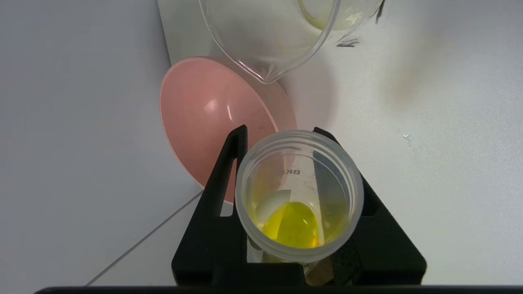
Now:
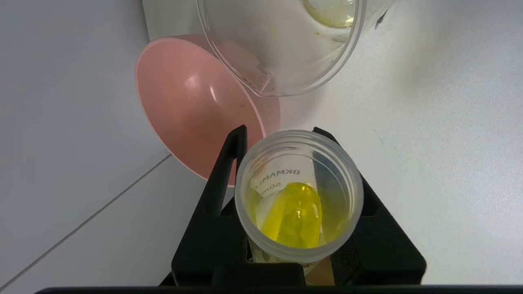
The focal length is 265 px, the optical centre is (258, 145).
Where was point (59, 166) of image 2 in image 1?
[92, 200]
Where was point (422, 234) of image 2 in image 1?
[483, 248]
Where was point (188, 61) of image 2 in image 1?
[207, 89]
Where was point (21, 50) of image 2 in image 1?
[66, 91]
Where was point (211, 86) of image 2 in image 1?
[230, 111]
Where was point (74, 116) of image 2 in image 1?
[107, 151]
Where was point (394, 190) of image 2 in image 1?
[435, 195]
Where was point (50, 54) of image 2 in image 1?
[89, 93]
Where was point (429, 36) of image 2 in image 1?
[431, 18]
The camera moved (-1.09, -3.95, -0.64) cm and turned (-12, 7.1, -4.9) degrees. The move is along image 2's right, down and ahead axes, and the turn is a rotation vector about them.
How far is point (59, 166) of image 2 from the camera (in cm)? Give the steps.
Same point in image 1: (92, 200)
Lens distortion: small
With the camera's turn undone = (92, 200) rotated by (12, -7.1, 4.9) degrees = (43, 129)
Shift in y = 129 − 166 = -37 px
Pixels from centre = 129 − 145 = -16 px
Depth = (focal length × move down − pixels from centre × move ahead) ÷ shift = (265 × (-3.95) − (-16) × (-0.64)) ÷ (-37) = (-1046.75 − 10.24) ÷ (-37) = -1056.99 ÷ (-37) = 28.6 cm
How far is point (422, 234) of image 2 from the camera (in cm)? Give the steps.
Same point in image 1: (483, 248)
Lens distortion: small
With the camera's turn undone = (483, 248) rotated by (12, -7.1, 4.9) degrees = (415, 197)
Shift in y = 197 − 234 = -37 px
Pixels from centre = 197 − 145 = 52 px
Depth = (focal length × move down − pixels from centre × move ahead) ÷ shift = (265 × (-3.95) − 52 × (-0.64)) ÷ (-37) = (-1046.75 − (-33.28)) ÷ (-37) = -1013.47 ÷ (-37) = 27.4 cm
